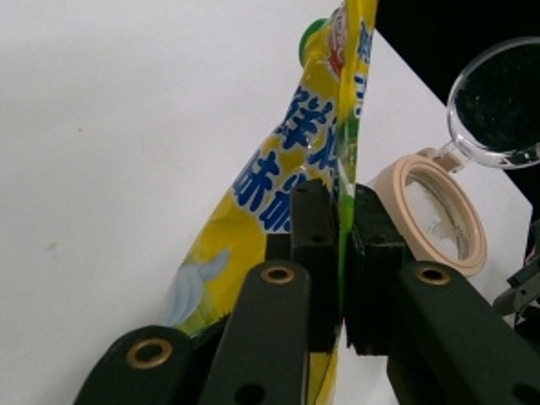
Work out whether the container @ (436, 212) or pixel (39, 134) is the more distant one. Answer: container @ (436, 212)
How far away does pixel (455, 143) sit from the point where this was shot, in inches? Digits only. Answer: 9.7
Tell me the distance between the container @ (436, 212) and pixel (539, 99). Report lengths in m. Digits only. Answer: 0.090
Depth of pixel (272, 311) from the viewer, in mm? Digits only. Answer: 64
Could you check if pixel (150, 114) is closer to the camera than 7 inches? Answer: nope
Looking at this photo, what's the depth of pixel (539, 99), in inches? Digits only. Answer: 9.0
